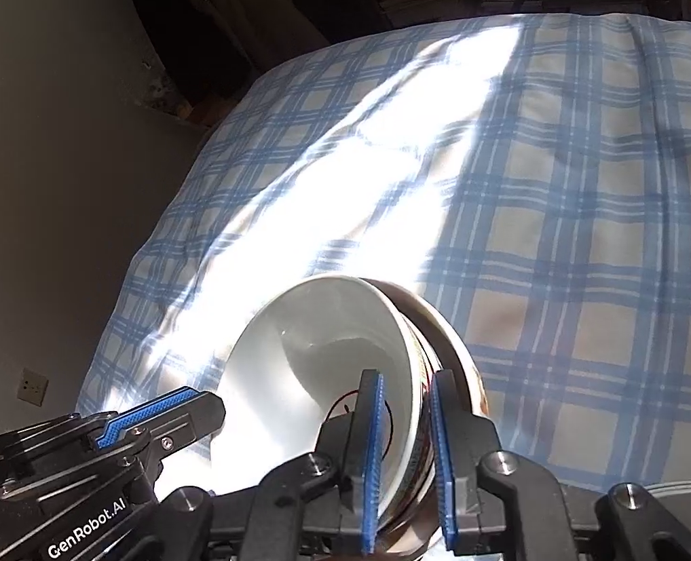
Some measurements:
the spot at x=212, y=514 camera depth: 0.069 m
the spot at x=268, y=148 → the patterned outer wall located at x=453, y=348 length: 0.317 m
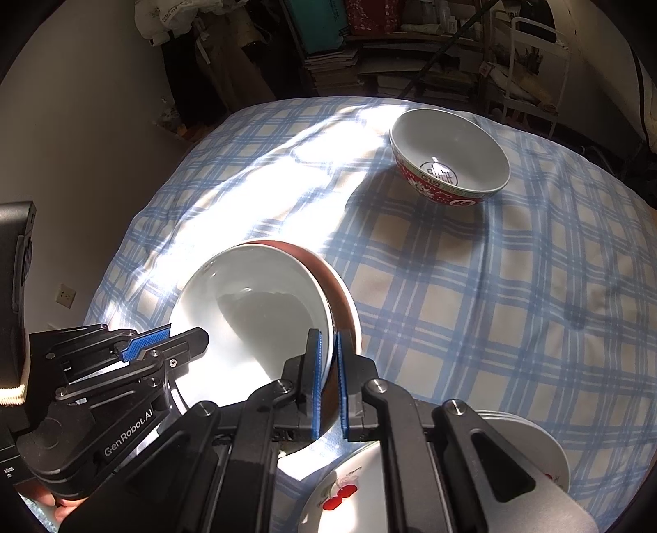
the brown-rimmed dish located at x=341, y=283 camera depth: 0.131 m
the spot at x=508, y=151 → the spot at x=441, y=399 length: 0.276 m
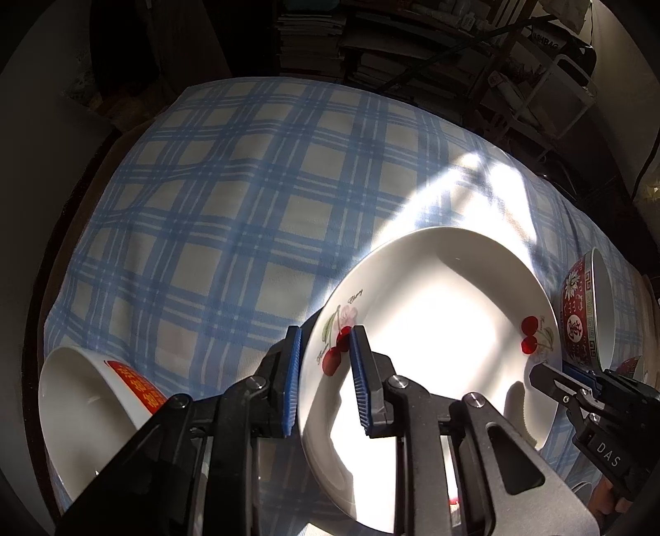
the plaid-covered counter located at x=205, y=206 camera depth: 0.154 m
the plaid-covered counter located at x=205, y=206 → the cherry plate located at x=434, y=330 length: 0.167 m
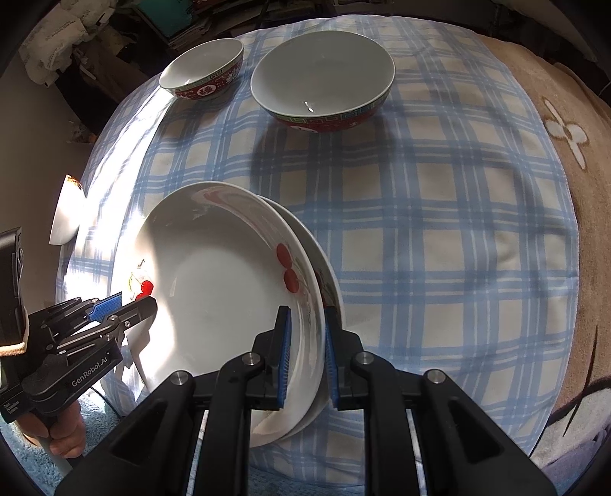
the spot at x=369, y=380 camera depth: 0.066 m
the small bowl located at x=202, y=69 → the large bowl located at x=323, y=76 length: 0.203 m
